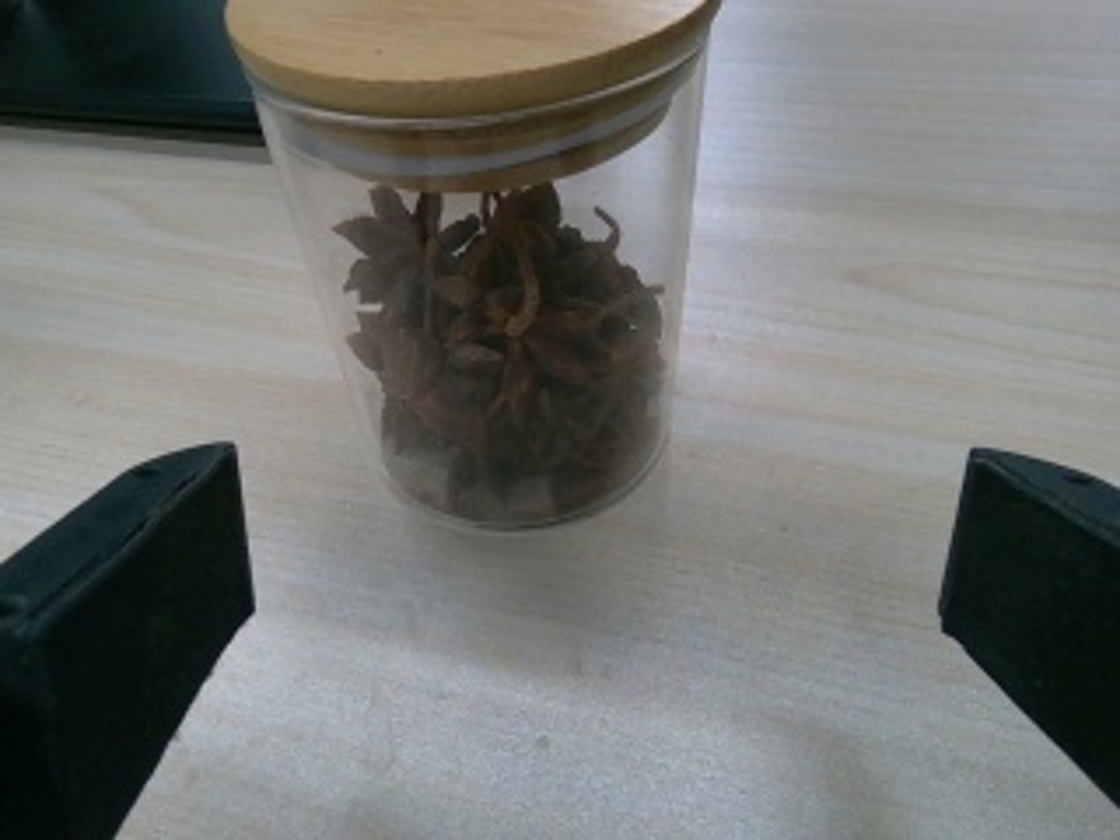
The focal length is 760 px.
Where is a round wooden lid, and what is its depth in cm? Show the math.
Position in the image: (358, 57)
Edge pixels: (243, 59), (684, 59)
Span in pixels = 684 - 243 = 441 px
Actual span: about 5.3 cm
Distance from the camera = focal length * actual span / span in pixels = 760 * 5.3 / 441 = 9.1 cm
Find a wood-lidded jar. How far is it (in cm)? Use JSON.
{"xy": [481, 124], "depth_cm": 8.6}
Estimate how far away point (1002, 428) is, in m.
0.153
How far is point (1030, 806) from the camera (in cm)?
10.7
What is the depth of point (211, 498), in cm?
7.7
